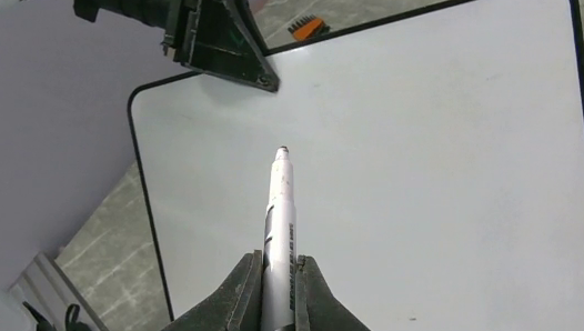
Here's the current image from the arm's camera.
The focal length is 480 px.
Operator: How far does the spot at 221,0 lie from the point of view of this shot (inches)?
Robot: 17 inches
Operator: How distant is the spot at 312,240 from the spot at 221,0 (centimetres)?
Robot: 22 centimetres
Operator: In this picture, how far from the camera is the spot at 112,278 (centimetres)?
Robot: 69 centimetres
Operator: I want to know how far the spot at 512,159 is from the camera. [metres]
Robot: 0.38 metres
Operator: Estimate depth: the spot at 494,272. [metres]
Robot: 0.39 metres
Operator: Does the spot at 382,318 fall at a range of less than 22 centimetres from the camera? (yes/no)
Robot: no
